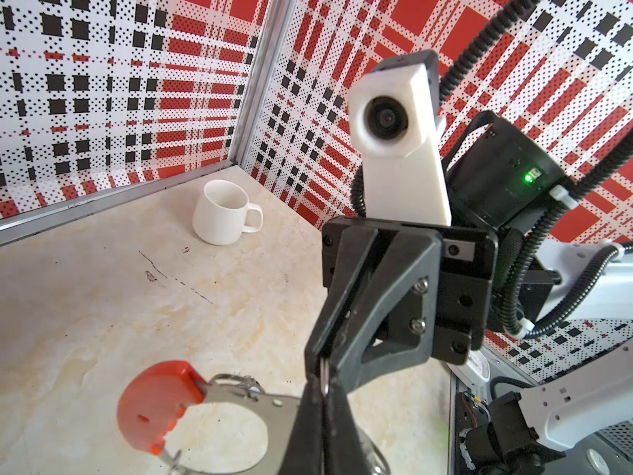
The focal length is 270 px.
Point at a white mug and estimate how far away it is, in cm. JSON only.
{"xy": [213, 229], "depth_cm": 50.1}
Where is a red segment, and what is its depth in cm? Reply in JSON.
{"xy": [578, 220], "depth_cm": 54.0}
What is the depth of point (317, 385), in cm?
8.9
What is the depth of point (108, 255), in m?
0.42
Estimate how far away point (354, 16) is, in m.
0.55
